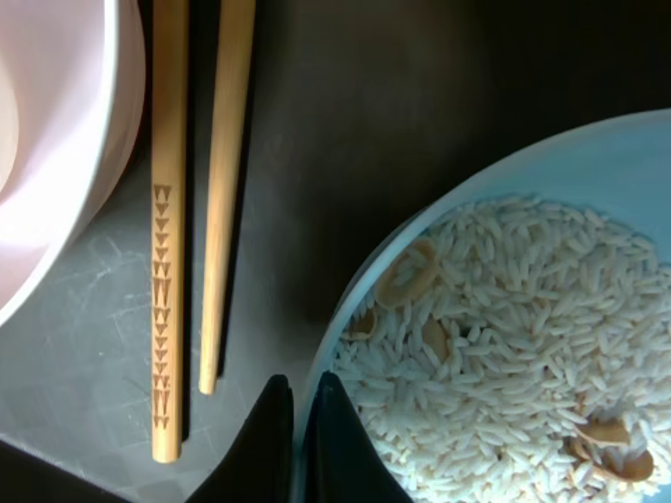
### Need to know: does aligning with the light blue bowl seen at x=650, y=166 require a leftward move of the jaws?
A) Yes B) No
B

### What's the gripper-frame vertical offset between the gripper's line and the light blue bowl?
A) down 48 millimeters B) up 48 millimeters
B

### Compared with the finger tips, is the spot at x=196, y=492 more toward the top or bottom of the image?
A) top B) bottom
B

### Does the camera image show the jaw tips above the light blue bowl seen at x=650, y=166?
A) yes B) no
B

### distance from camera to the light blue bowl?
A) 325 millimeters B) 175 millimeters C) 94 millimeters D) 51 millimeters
C

